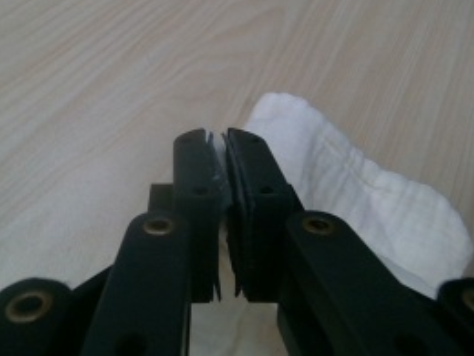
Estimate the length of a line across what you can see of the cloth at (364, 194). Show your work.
Actual size ≈ 13.1 cm
Endpoints: (253, 108), (462, 270)
Size in pixels = √((462 − 253)² + (270 − 108)²) = 264 px
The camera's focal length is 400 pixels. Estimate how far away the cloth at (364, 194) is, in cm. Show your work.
Distance = focal length × actual size / size in pixels = 400 × 13.1 / 264 = 19.8 cm
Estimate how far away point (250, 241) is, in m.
0.076
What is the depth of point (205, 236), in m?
0.077
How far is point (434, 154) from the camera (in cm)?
25.2
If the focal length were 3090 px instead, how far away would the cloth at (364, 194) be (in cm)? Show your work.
Distance = focal length × actual size / size in pixels = 3090 × 13.1 / 264 = 153.3 cm
